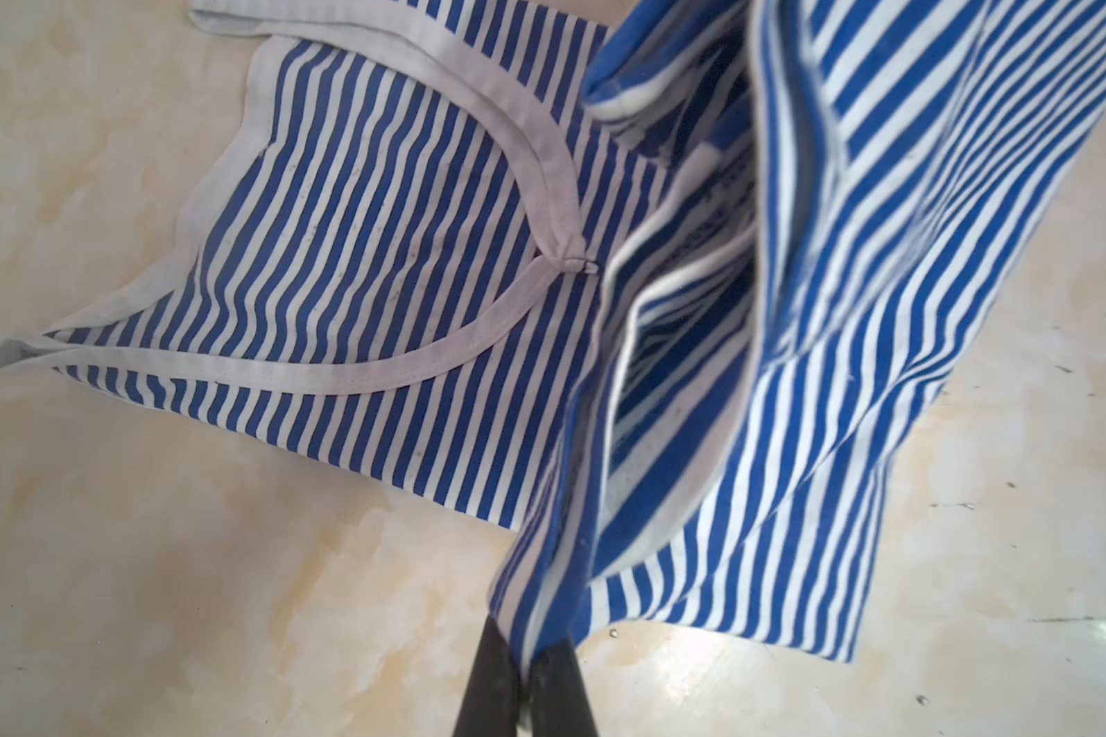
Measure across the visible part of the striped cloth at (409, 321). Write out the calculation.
True span ≈ 40.0 cm
Edge pixels: (61, 321), (982, 321)
Apparent span = 982 - 61 = 921 px
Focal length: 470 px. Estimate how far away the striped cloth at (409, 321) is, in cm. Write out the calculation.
Depth = focal length · true span / apparent span = 470 · 40.0 / 921 = 20.4 cm
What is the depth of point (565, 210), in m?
0.205
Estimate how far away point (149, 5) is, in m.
0.222
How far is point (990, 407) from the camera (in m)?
0.193
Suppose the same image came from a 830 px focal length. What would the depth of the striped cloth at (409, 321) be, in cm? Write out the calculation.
Depth = focal length · true span / apparent span = 830 · 40.0 / 921 = 36.0 cm
